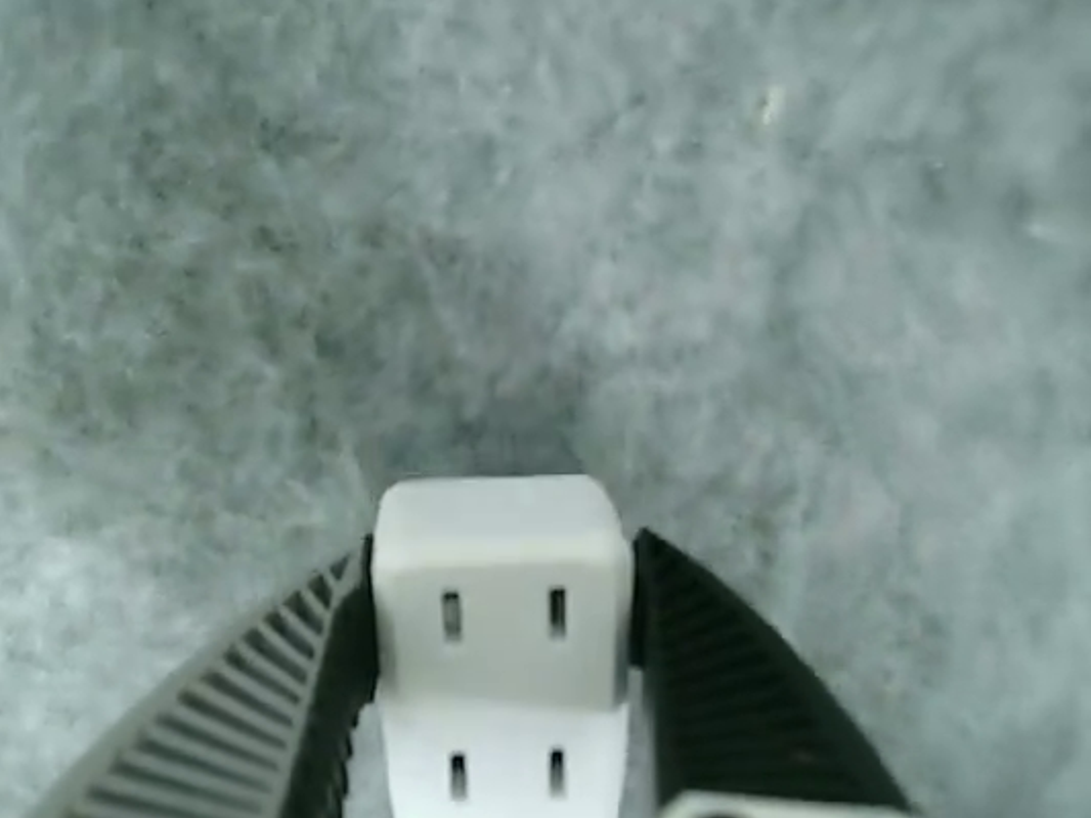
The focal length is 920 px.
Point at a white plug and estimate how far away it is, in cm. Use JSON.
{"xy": [502, 573], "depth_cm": 10.6}
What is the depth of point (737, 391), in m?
0.127
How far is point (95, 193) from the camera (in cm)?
11.7
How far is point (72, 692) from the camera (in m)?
0.153
